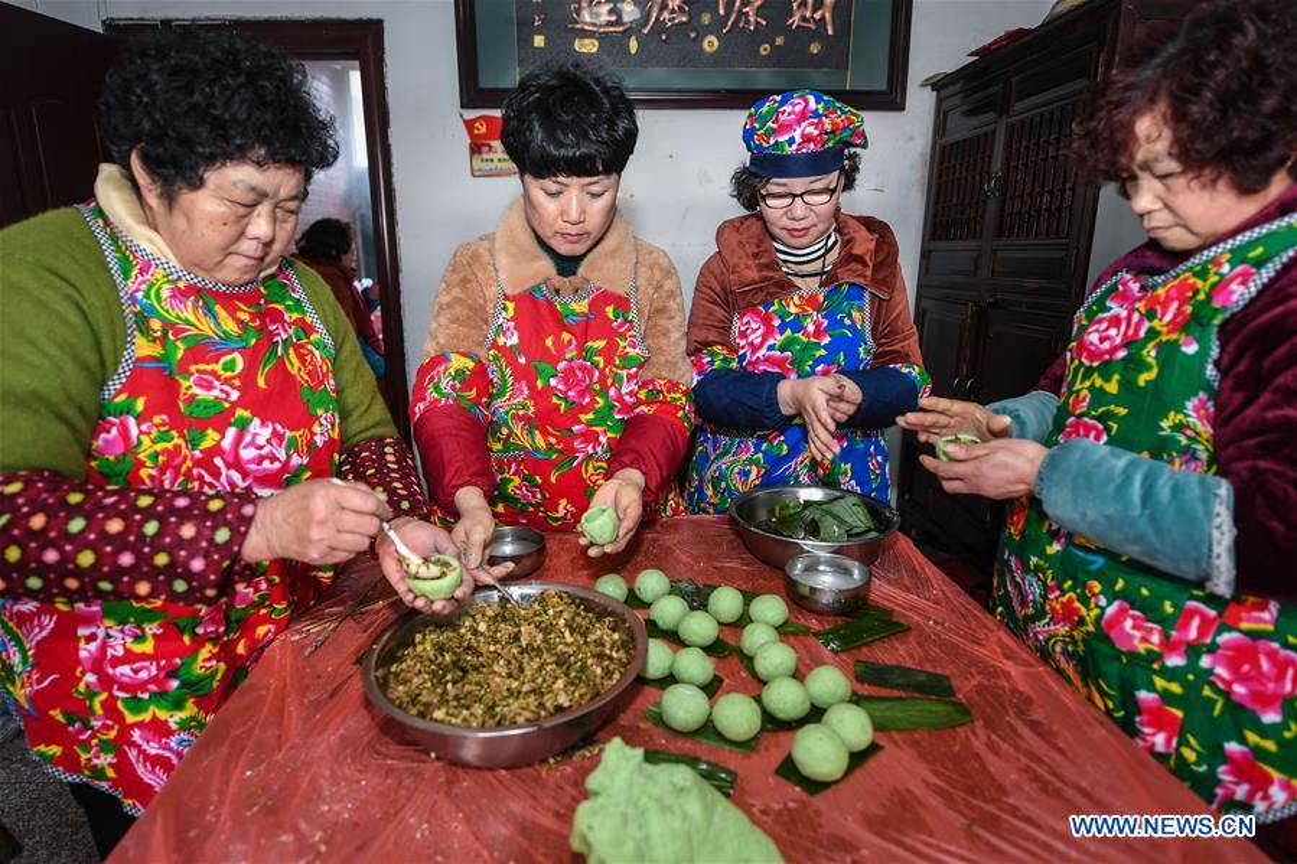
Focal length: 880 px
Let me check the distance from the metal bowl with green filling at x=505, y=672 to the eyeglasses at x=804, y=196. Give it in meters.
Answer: Somewhere around 0.983m.
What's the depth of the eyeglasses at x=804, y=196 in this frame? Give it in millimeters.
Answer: Maybe 1533mm.
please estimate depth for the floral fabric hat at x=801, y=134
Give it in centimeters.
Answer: The floral fabric hat at x=801, y=134 sits about 148.8cm away.
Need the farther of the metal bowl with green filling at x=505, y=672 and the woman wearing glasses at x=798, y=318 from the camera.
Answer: My answer is the woman wearing glasses.
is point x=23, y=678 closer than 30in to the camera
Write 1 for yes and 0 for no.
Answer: 0
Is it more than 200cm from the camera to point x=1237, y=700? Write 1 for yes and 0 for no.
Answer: 0
